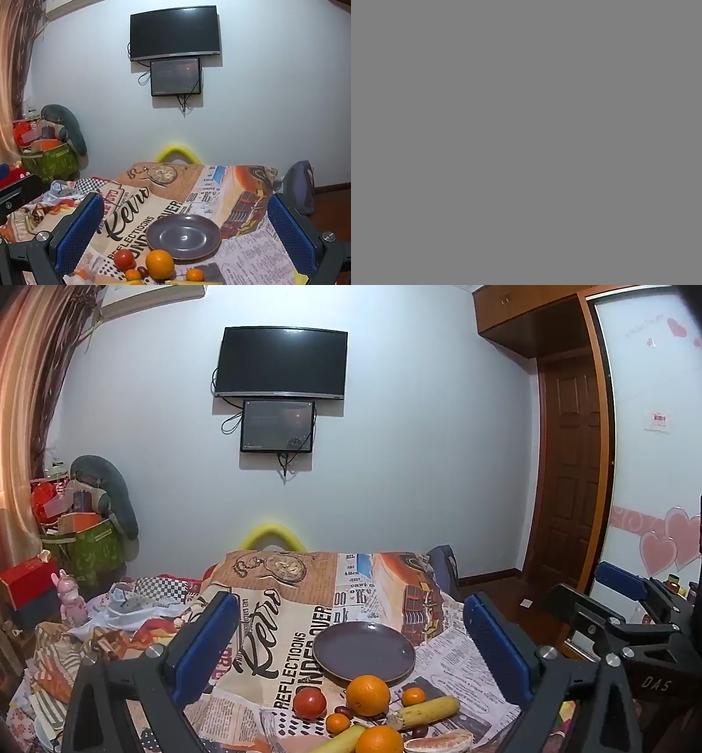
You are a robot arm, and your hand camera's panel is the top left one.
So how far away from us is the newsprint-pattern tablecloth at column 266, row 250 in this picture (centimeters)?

Roughly 38.0 cm.

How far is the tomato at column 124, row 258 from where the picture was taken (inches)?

Roughly 14.0 in.

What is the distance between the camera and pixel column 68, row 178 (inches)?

Roughly 66.0 in.

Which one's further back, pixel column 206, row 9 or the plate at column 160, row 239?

Pixel column 206, row 9.

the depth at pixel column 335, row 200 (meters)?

Roughly 1.334 m.

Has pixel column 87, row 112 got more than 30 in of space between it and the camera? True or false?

True.

